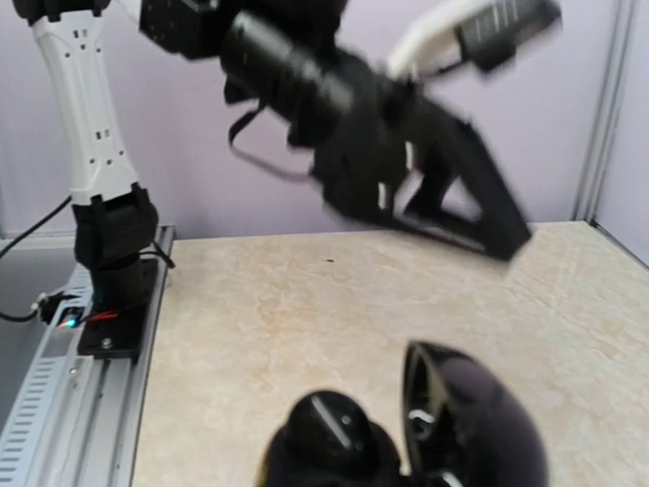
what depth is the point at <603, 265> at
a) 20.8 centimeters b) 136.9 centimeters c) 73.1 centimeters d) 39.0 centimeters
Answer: c
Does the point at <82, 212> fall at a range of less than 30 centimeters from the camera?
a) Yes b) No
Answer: b
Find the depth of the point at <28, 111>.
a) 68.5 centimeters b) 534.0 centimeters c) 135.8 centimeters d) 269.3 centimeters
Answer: a
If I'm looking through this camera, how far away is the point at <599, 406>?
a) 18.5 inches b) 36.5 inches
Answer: a
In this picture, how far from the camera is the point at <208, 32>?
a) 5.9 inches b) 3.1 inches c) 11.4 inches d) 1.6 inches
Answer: c
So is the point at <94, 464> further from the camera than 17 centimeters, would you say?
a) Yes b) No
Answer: a
